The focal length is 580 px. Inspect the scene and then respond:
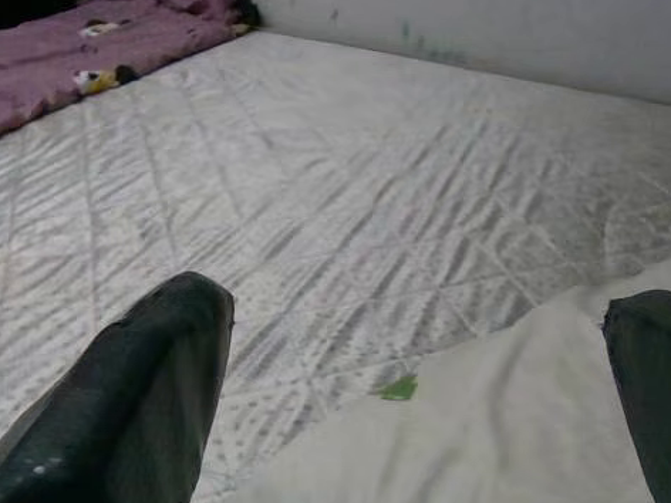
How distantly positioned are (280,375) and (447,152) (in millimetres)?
565

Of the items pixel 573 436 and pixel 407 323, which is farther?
pixel 407 323

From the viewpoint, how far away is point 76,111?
44.07 inches

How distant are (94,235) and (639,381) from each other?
78.6 centimetres

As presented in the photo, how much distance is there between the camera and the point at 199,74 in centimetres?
128.5

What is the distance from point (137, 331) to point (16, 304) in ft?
2.263

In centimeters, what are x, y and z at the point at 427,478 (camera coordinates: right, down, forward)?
(5.4, 13.2, 32.8)

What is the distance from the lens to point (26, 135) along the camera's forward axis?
3.392ft

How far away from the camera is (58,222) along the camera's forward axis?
812 millimetres

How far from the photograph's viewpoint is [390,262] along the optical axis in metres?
0.741

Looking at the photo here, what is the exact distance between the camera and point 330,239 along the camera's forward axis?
2.560ft

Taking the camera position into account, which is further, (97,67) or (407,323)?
(97,67)

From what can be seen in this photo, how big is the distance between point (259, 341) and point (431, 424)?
0.969 ft

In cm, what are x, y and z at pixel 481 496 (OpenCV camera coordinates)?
(8.0, 13.5, 30.7)

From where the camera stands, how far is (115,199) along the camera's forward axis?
859 mm

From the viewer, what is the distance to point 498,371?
0.394 metres

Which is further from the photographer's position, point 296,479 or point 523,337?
point 523,337

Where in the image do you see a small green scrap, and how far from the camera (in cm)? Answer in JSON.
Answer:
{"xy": [398, 387], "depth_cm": 42.3}
